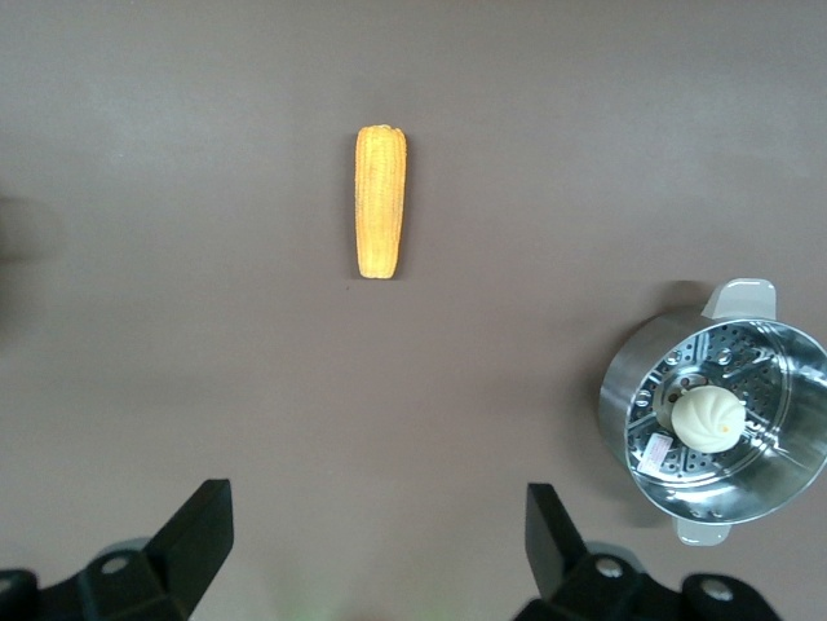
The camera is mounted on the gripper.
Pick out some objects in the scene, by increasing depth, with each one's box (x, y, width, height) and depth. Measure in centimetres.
1. yellow corn cob: [355, 125, 51, 153]; 48.8 cm
2. metal steamer pot: [600, 279, 227, 267]; 58.8 cm

